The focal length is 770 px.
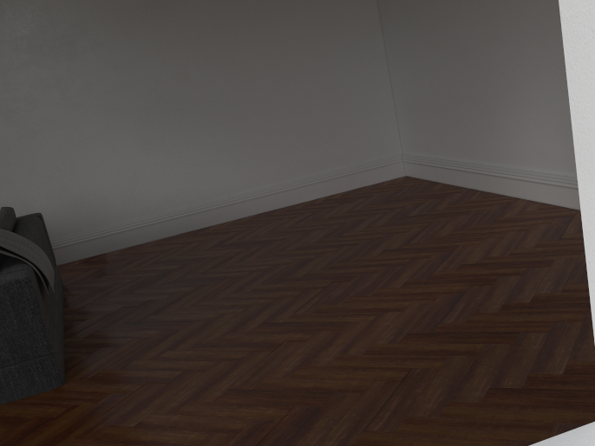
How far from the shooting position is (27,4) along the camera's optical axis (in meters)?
7.11

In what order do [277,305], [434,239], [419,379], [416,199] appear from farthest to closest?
[416,199] → [434,239] → [277,305] → [419,379]

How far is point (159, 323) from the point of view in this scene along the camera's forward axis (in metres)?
4.93

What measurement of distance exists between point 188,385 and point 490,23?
3928 millimetres

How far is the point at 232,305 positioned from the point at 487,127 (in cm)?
290

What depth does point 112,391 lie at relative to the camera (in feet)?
12.9

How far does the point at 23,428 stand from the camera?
12.1 ft

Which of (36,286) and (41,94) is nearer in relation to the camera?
(36,286)

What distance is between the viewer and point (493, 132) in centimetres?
649

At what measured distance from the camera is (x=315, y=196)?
8141 millimetres

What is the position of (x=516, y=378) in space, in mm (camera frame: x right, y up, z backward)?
(912, -645, -3156)

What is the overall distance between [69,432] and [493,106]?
437 cm

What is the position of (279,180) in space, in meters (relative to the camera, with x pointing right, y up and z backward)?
(-0.18, 0.44, -8.02)

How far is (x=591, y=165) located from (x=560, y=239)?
4219 millimetres

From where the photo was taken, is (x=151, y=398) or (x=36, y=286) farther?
(x=36, y=286)

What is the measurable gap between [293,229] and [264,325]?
2.46 metres

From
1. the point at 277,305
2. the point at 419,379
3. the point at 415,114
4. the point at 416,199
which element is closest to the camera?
the point at 419,379

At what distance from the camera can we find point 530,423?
9.12 feet

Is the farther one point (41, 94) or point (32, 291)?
point (41, 94)

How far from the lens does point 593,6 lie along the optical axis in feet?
2.89

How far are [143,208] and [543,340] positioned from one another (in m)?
5.01

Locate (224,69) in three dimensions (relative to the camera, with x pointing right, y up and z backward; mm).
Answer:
(-721, 1507, -7704)

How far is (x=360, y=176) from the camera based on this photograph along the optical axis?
8.26m
